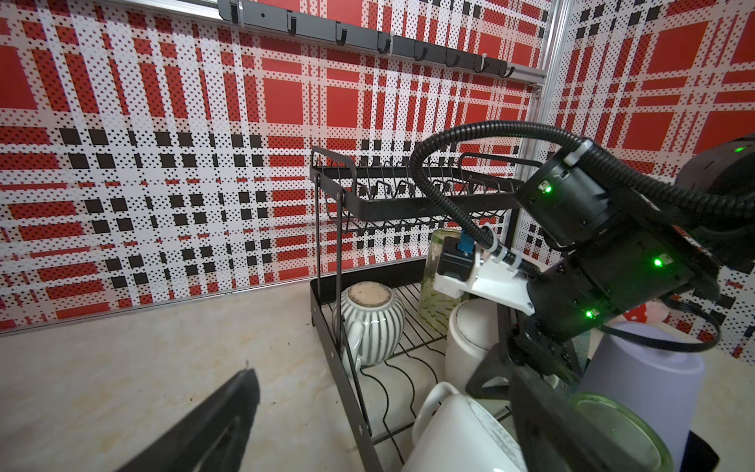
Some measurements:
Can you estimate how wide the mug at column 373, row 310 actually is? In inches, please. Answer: 3.1 in
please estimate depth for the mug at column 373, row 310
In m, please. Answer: 0.332 m
